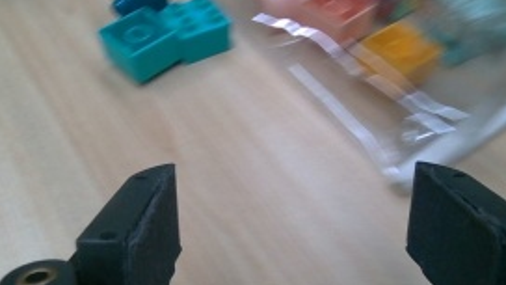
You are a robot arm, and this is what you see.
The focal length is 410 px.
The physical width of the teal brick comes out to 37 millimeters.
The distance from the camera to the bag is 235 millimeters.
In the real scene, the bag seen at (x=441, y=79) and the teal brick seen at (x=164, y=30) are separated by 161 millimeters, point to point.
